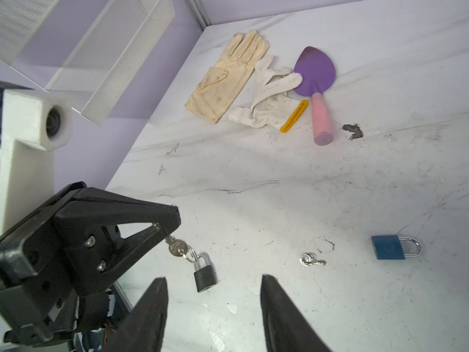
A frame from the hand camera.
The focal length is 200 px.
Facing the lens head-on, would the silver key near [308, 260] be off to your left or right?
Left
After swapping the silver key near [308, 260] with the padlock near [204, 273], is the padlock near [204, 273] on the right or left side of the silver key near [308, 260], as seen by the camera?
Right
